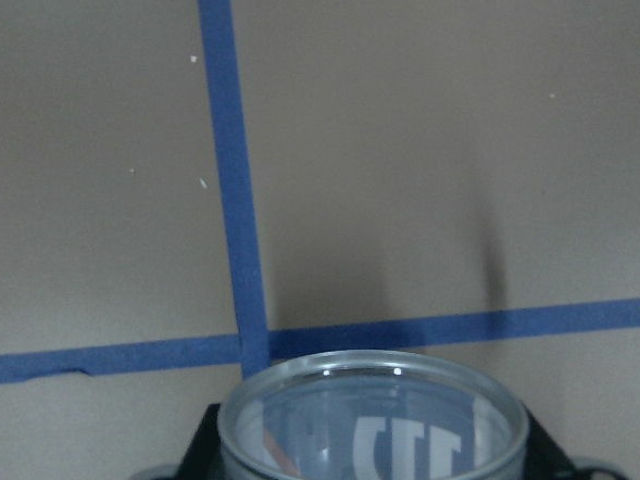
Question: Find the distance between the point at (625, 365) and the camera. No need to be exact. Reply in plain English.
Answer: About 170 mm from the camera.

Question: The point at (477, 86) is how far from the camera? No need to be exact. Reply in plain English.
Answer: 160 mm or so.

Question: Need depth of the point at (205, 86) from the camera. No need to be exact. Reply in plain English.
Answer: Roughly 159 mm from the viewpoint.

